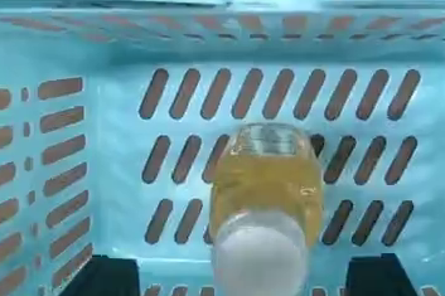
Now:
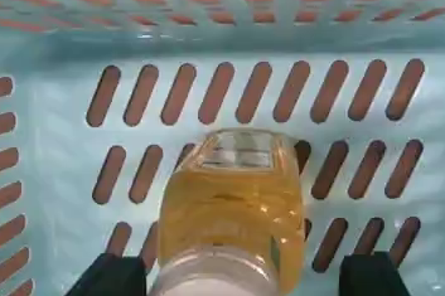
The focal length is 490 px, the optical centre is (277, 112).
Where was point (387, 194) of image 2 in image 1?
[387, 181]
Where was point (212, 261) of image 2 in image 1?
[261, 216]
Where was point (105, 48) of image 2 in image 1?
[157, 55]
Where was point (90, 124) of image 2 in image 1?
[142, 116]
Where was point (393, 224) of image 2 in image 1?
[391, 206]
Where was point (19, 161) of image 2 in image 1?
[86, 146]
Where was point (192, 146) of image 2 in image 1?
[226, 137]
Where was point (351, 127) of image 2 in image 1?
[358, 125]
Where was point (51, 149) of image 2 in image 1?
[109, 136]
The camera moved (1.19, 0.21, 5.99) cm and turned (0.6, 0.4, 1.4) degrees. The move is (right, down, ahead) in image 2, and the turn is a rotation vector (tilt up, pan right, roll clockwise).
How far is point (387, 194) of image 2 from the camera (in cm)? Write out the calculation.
Same point in image 1: (387, 181)
Lens distortion: small
With the camera's turn undone = (387, 181) rotated by (-0.6, -0.4, -1.4) degrees = (385, 183)
Parallax in y = 183 − 194 = -11 px
Pixels from centre = 183 − 112 = 71 px
Depth = (focal length × move down − pixels from centre × move ahead) ÷ parallax = (490 × 0.21 − 71 × 5.99) ÷ (-11) = (102.9 − 425.29) ÷ (-11) = -322.39 ÷ (-11) = 29.3 cm
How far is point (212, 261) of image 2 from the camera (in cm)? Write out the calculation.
Same point in image 1: (261, 216)
Lens distortion: small
With the camera's turn undone = (261, 216) rotated by (-0.6, -0.4, -1.4) degrees = (260, 222)
Parallax in x = 260 − 212 = 48 px
Pixels from centre = 260 − 277 = -17 px
Depth = (focal length × move right − pixels from centre × move ahead) ÷ parallax = (490 × 1.19 − (-17) × 5.99) ÷ 48 = (583.1 − (-101.83)) ÷ 48 = 684.93 ÷ 48 = 14.3 cm
